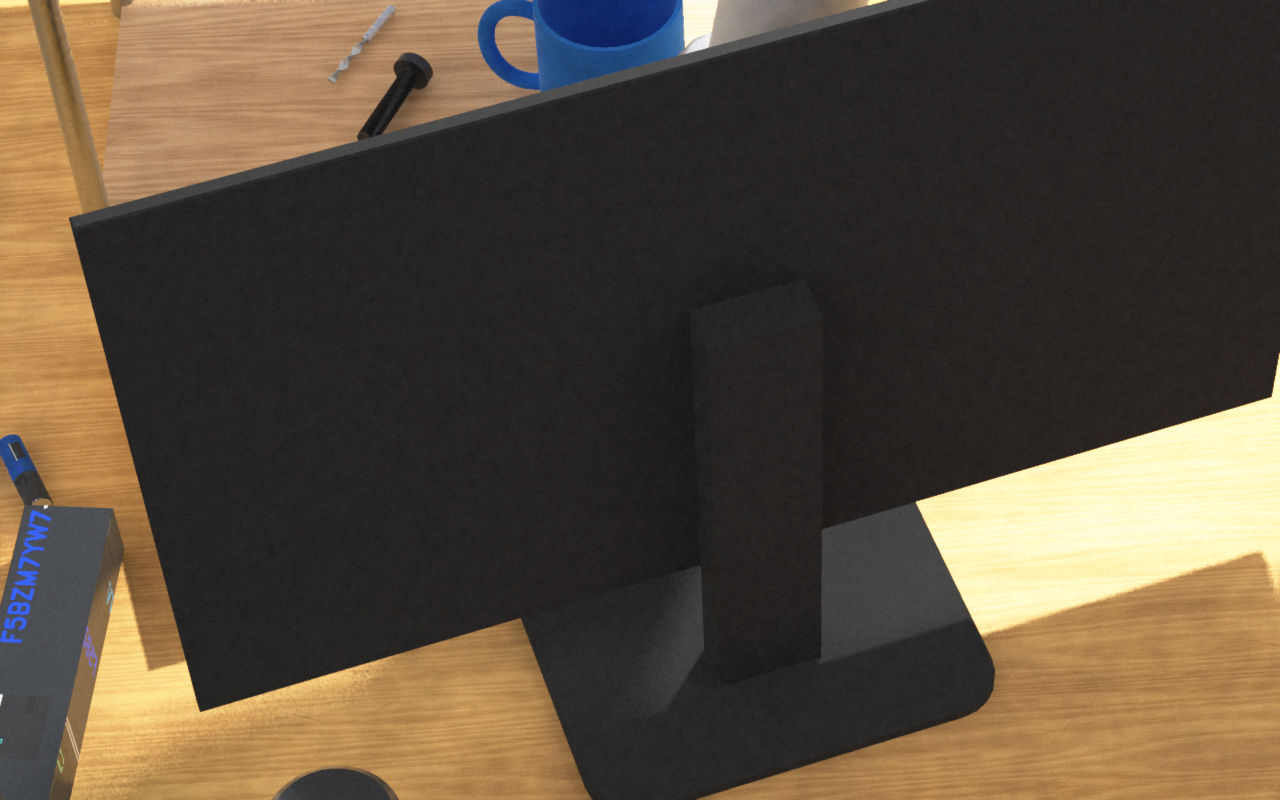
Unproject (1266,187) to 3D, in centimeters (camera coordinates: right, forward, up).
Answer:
(29.7, 153.6, 10.1)

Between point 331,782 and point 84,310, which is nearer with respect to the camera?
point 331,782

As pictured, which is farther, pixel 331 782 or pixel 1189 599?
pixel 1189 599

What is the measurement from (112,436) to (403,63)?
0.296 meters

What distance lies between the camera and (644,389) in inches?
59.00

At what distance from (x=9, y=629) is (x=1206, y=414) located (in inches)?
24.57

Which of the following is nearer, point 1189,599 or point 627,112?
point 627,112

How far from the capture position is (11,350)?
1832 mm

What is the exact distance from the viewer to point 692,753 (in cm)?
163.4

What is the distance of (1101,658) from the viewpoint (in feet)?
5.487

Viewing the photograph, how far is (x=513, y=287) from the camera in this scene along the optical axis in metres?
1.415

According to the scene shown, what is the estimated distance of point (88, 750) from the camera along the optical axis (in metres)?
1.662

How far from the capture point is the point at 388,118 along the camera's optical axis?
6.237 feet

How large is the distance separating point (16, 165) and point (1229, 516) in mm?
739

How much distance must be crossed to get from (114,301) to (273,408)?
0.361ft

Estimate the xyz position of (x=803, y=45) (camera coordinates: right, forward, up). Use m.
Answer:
(0.069, 1.359, 0.149)

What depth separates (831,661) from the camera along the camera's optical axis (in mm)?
1666
